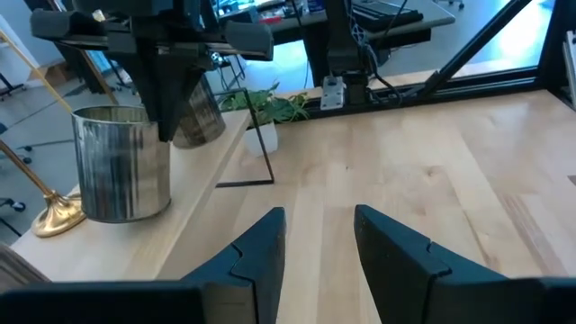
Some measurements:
<question>How far left or right should I steer the arm to line up with the gold holder at (63,215)?</question>
<answer>0.246 m left.</answer>
<question>On the wrist camera, does the arm need to shift up or down to be pointed dead at the gold holder at (63,215)?</question>
<answer>Down.</answer>
<question>What forward distance along the approach axis separates the fingertips from the gold holder at (63,215)?</question>
<answer>0.165 m.</answer>
